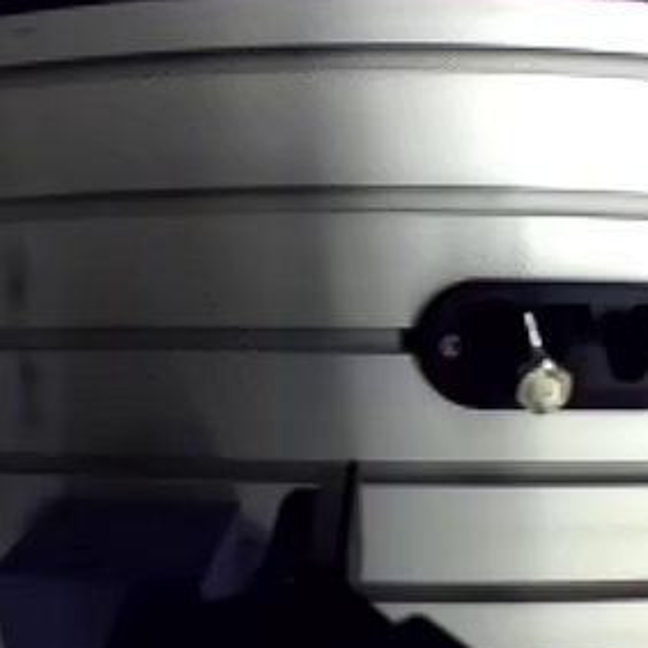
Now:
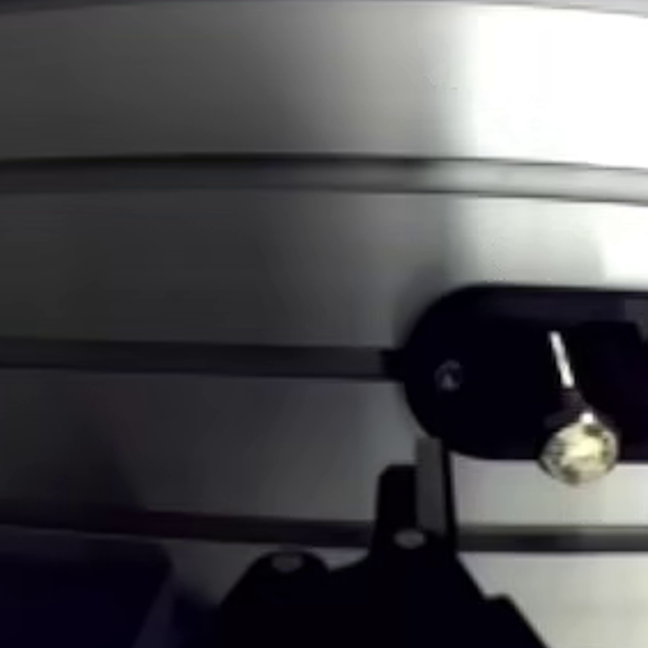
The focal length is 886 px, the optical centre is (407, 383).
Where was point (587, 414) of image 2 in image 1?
[547, 362]
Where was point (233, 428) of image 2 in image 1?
[290, 392]
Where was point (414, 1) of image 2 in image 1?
[423, 70]
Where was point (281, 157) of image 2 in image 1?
[324, 188]
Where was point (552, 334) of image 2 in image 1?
[526, 314]
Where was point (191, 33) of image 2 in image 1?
[256, 96]
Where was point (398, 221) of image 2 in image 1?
[412, 234]
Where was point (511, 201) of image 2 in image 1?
[494, 216]
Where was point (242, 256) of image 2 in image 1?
[297, 261]
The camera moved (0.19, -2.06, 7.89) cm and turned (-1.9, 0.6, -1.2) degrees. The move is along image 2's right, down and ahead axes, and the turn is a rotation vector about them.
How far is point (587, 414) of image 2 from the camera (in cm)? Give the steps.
In image 1: (547, 362)
Lens distortion: small
With the camera's turn undone = (547, 362) rotated by (1.9, -0.6, 1.2) degrees = (538, 335)
Disparity in y = 335 - 414 = -79 px
Pixels from centre = 335 - 383 = -48 px
Depth = (focal length * move down - pixels from centre * move ahead) / disparity = (886 * (-2.06) - (-48) * 7.89) / (-79) = (-1825.16 - (-378.72)) / (-79) = -1446.44 / (-79) = 18.3 cm
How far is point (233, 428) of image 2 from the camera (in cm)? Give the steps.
In image 1: (290, 392)
Lens distortion: small
With the camera's turn undone = (290, 392) rotated by (1.9, -0.6, 1.2) degrees = (281, 360)
Disparity in y = 360 - 428 = -68 px
Pixels from centre = 360 - 383 = -23 px
Depth = (focal length * move down - pixels from centre * move ahead) / disparity = (886 * (-2.06) - (-23) * 7.89) / (-68) = (-1825.16 - (-181.47)) / (-68) = -1643.69 / (-68) = 24.2 cm
